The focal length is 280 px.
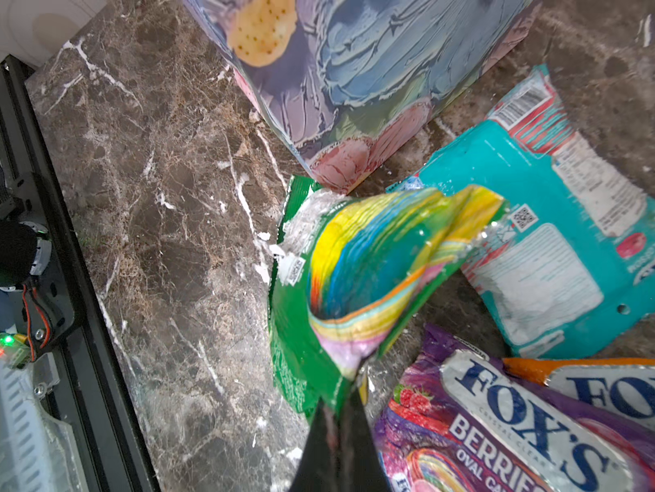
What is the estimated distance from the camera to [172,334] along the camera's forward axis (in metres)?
0.259

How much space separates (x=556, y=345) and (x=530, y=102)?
146 millimetres

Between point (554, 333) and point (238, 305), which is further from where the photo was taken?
point (238, 305)

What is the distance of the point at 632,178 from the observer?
0.608 ft

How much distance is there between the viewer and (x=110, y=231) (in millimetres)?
303

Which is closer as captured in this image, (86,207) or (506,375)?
(506,375)

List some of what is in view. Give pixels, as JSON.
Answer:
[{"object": "green packet", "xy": [355, 273]}]

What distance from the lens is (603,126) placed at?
0.196m

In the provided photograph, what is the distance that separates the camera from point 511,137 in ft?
0.548

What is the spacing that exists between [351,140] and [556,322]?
0.170 m

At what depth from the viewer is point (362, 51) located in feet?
0.425

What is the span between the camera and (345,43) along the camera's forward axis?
12.1cm

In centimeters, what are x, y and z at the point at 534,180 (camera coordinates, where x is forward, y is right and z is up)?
(16.2, 12.7, 3.8)

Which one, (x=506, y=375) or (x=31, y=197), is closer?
(x=506, y=375)

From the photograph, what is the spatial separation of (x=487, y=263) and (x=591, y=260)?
58 mm

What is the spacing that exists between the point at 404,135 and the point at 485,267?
112 mm

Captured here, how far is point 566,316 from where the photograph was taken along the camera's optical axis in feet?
0.546

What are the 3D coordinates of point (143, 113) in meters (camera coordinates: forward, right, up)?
(0.324, -0.210, 0.142)
